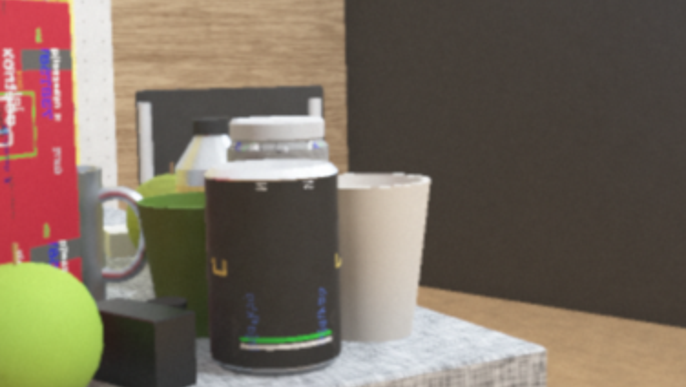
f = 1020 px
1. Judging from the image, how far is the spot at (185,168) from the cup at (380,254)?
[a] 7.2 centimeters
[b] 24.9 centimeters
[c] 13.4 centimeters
b
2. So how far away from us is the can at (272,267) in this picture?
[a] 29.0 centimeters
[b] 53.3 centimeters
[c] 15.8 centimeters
b
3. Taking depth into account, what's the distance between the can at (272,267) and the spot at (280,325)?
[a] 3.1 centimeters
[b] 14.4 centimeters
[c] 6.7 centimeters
a
